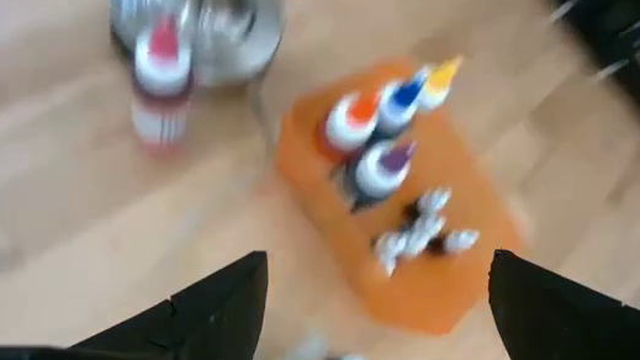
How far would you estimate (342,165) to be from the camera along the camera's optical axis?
0.916 feet

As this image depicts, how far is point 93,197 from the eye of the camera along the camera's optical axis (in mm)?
261

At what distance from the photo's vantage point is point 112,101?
0.289 meters

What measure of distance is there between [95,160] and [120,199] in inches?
1.20

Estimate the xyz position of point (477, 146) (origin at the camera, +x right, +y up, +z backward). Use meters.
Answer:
(0.177, 0.038, -0.446)

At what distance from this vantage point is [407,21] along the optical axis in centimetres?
46.5

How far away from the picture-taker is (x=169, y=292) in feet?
0.857

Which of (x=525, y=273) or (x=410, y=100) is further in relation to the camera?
(x=410, y=100)

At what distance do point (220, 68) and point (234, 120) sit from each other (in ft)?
0.145

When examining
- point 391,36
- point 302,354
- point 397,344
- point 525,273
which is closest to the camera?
point 525,273

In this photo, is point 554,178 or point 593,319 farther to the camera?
point 554,178

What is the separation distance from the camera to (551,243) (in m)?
0.447

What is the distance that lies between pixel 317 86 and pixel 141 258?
0.213 m

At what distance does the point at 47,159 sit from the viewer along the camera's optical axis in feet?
0.845

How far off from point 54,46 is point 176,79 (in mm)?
133

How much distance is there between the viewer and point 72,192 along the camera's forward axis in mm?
257

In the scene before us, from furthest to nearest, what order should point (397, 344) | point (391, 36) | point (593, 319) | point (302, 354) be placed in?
point (391, 36) > point (397, 344) > point (302, 354) > point (593, 319)

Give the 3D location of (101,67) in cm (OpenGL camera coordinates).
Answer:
(-15.8, 8.1, -29.4)

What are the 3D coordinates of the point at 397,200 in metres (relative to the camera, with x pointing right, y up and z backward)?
(0.072, -0.019, -0.367)

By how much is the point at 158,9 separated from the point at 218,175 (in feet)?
0.401

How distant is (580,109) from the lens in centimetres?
57.3

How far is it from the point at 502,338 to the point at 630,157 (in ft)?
2.217

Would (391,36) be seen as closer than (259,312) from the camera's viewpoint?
No
